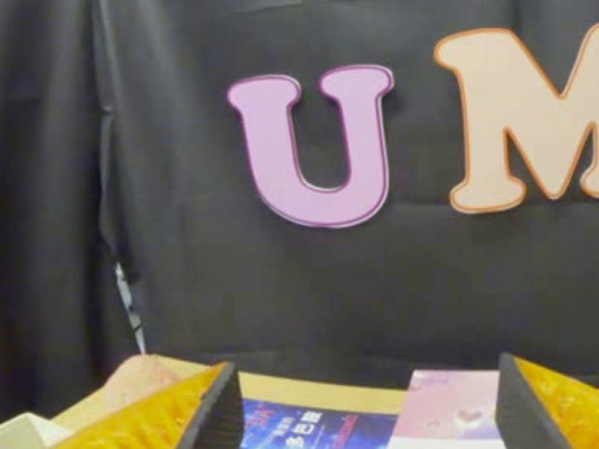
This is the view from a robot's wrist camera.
Q1. Next: pixel (498,271) or the book covers @ (316,445), which is closer to the camera?
A1. the book covers @ (316,445)

Q2. How far away from the viewer does pixel (332,90) sit? Roughly is fine.
A2. roughly 0.83 m

Q3. How far into the scene is pixel (590,353), counting from the camera? Roughly is fine.
A3. roughly 0.75 m

Q4. Which has the lower depth value, pixel (133,330) or pixel (35,319)?
A4. pixel (35,319)

Q5. How far off is pixel (419,446) from whoever took this picture? Roughly is fine.
A5. roughly 0.53 m

Q6. Is the camera more than 2 m away from pixel (383,300)? (yes/no)
A6. no

